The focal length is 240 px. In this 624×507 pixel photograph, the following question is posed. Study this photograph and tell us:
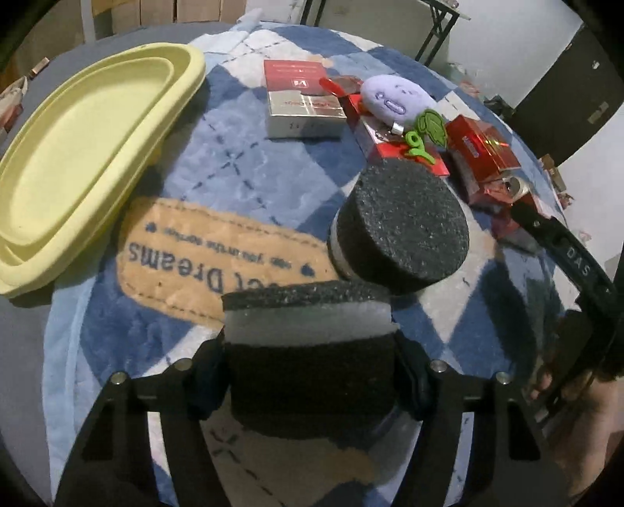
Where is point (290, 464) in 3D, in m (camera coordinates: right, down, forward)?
(-0.009, 0.112, 0.095)

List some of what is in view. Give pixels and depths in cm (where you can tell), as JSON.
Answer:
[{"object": "yellow tray", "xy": [78, 155]}, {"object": "black-and-white foam block", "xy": [307, 335], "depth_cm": 8.1}, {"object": "green leaf", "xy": [431, 127], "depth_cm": 13.6}]

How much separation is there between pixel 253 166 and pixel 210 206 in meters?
0.040

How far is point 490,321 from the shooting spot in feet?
0.482

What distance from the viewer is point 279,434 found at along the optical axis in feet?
0.252

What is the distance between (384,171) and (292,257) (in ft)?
0.224

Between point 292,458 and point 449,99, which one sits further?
point 449,99

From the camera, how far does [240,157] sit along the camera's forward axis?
0.151m

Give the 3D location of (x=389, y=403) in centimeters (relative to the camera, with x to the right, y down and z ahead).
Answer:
(3.2, 5.7, 7.8)

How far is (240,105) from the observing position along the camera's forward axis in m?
0.166

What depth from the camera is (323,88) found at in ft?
0.519

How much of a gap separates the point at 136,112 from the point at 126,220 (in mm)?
116

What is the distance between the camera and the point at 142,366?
0.098 m

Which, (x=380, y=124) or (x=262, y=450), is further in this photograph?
(x=380, y=124)

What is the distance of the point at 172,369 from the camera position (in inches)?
2.80

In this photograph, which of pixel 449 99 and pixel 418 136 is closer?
pixel 418 136

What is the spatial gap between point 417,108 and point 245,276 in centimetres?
15.9

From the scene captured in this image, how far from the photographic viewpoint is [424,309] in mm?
141
